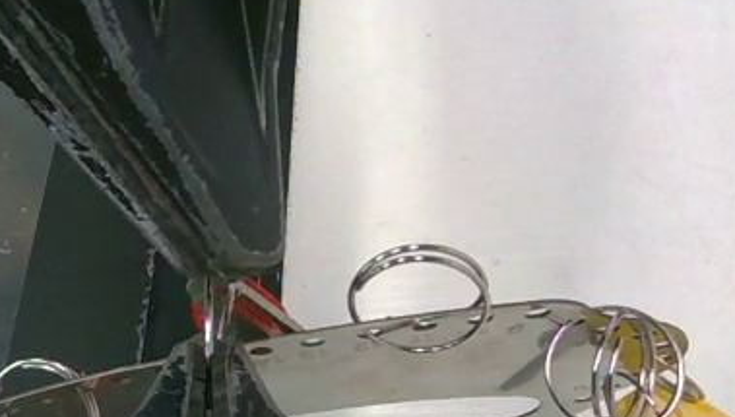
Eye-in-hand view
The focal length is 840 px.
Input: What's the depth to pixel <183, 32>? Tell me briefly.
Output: Looks like 0.121 m.
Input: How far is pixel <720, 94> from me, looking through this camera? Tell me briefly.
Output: 0.412 m.
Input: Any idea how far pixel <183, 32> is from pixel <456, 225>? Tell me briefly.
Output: approx 0.274 m
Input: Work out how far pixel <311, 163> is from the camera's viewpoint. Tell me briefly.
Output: I'd say 0.407 m.
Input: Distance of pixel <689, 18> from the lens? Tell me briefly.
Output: It's about 0.436 m away.
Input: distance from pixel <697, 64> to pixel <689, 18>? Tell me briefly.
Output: Around 0.029 m.
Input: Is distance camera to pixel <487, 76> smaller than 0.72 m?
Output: Yes
